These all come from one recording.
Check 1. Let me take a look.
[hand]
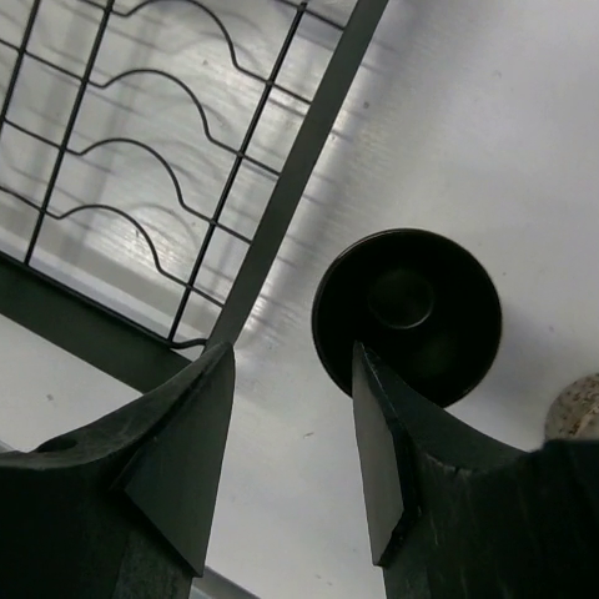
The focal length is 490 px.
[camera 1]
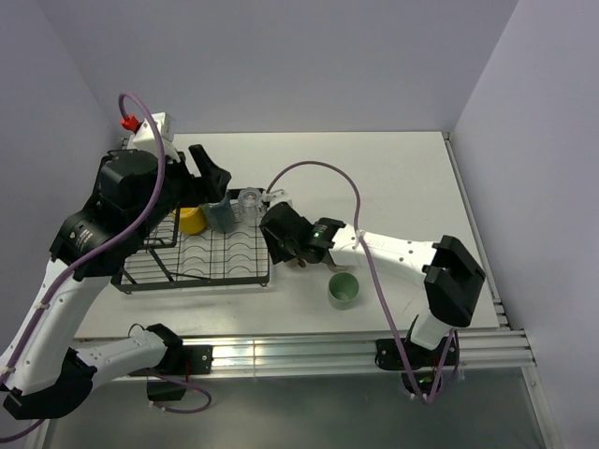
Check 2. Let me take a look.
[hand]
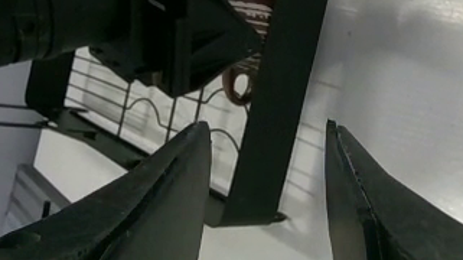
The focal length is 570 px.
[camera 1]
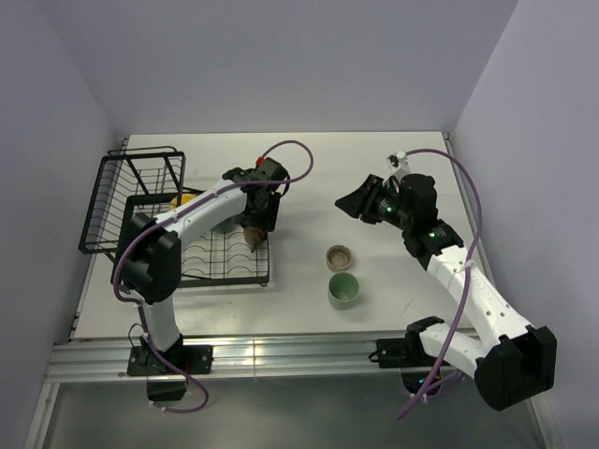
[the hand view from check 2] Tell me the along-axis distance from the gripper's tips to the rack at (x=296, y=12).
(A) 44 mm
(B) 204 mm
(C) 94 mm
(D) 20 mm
(B) 204 mm
